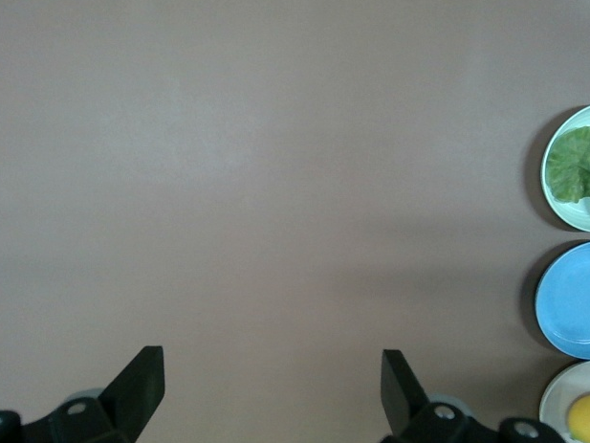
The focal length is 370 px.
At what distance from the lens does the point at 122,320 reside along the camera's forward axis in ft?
2.077

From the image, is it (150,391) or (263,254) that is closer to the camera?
(150,391)

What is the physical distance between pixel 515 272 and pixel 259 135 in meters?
0.475

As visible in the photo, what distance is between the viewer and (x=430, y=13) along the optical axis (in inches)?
22.09

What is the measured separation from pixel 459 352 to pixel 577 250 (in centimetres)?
24.9

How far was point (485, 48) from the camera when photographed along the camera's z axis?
56.5 centimetres

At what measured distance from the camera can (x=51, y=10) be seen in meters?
0.575

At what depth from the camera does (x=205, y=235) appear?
0.611 m

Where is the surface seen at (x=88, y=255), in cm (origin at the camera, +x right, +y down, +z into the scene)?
(-34.8, 5.8, 62.1)

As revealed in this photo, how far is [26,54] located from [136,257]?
361 mm

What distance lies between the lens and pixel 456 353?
624 millimetres

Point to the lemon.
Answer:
(585, 416)

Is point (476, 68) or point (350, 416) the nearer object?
point (476, 68)

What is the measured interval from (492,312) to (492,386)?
0.133 m

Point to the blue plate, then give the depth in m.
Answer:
(571, 299), 0.597 m

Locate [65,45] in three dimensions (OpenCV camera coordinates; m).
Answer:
(-0.359, -0.275, 0.581)

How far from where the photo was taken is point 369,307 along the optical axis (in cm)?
61.9

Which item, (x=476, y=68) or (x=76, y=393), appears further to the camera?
(x=76, y=393)

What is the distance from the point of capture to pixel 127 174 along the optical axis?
60.3 centimetres

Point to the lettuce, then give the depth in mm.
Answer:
[573, 165], 571 mm
